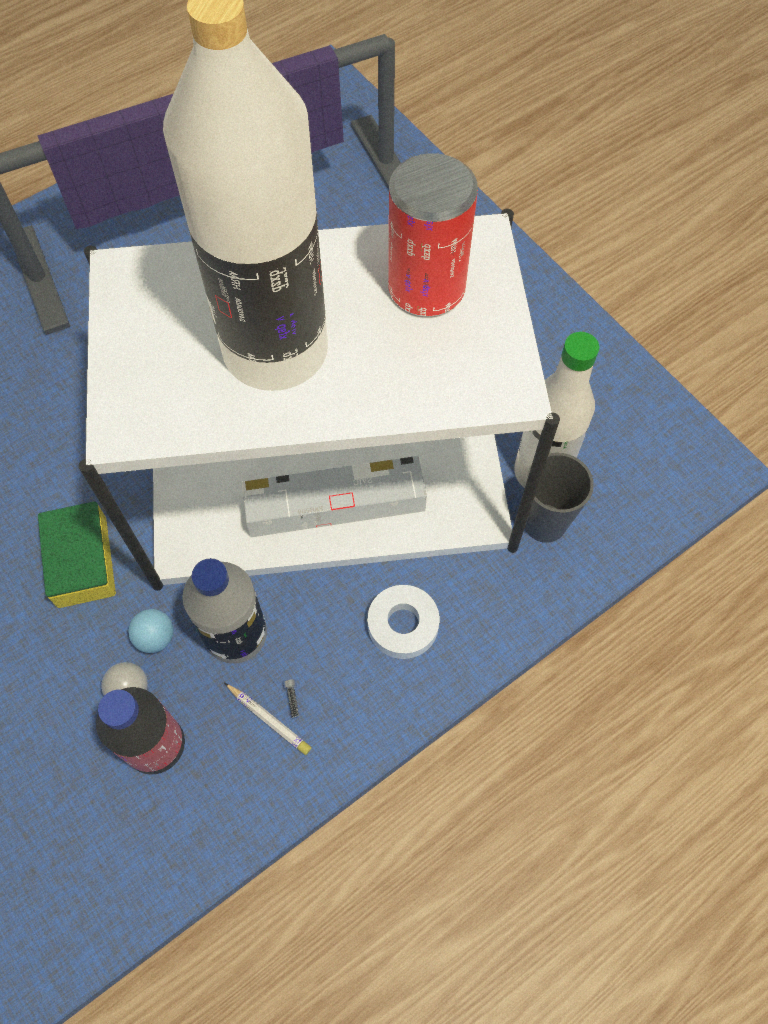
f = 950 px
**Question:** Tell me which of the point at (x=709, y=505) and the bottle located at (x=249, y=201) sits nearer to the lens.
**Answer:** the bottle located at (x=249, y=201)

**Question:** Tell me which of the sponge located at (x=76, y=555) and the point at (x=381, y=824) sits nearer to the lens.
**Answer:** the sponge located at (x=76, y=555)

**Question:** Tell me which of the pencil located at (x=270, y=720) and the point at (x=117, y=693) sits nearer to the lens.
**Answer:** the point at (x=117, y=693)

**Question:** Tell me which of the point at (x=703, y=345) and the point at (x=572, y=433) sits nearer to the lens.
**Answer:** the point at (x=572, y=433)

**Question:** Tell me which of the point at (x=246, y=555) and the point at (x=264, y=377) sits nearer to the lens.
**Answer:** the point at (x=264, y=377)

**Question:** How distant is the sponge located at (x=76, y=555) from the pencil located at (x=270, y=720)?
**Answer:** 25.5 cm

